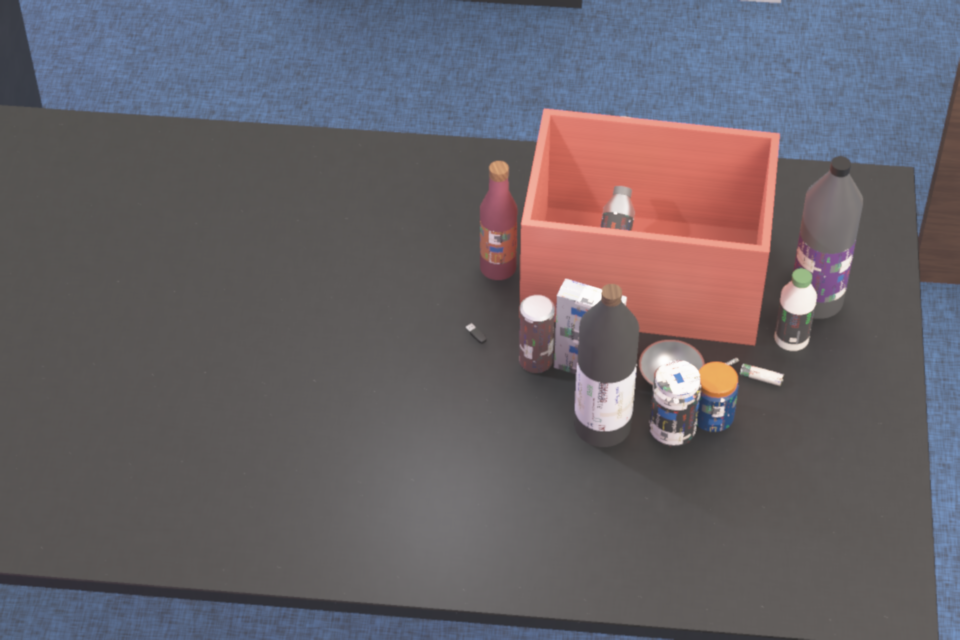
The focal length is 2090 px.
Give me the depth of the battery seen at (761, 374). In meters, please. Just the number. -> 3.28
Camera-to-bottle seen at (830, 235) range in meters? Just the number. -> 3.23
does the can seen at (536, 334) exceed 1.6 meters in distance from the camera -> Yep
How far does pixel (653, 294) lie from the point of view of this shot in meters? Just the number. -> 3.28
